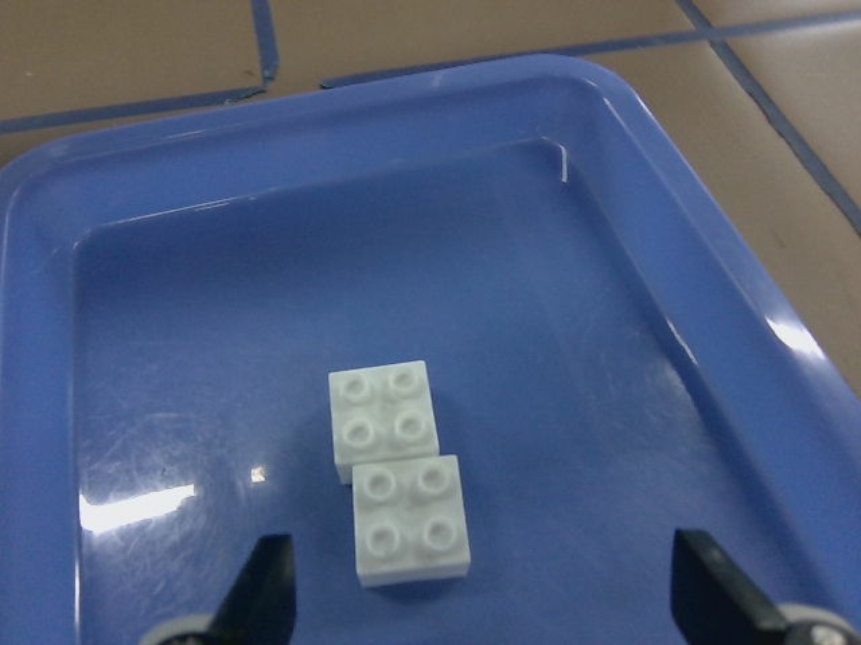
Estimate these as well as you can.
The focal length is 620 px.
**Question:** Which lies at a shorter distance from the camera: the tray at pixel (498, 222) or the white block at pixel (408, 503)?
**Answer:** the white block

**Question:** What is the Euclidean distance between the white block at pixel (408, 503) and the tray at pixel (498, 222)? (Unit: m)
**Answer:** around 0.131 meters

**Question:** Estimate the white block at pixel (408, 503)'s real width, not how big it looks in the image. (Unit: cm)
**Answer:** around 3.1 centimeters

